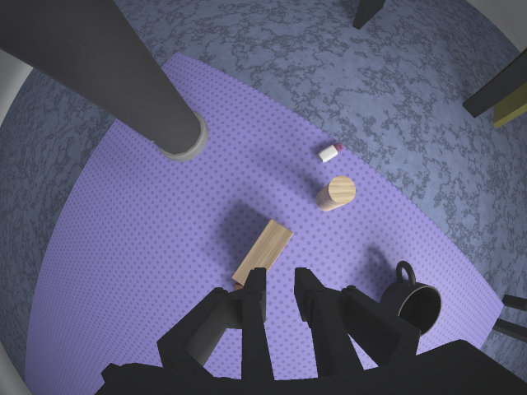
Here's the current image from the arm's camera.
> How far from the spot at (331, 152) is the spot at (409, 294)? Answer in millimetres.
231
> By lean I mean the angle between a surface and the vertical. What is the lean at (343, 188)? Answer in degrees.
90
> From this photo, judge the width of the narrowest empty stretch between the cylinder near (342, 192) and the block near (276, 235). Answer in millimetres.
54
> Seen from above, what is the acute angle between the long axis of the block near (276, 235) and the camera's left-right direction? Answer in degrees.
57
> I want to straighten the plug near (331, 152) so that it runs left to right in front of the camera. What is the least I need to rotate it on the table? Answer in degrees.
31
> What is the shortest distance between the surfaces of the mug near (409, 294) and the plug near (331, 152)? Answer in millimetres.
185
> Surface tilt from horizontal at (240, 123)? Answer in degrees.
0
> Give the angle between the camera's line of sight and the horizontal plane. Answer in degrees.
81
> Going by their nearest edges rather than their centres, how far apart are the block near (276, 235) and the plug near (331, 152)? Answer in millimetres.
113
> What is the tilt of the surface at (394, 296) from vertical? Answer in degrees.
3
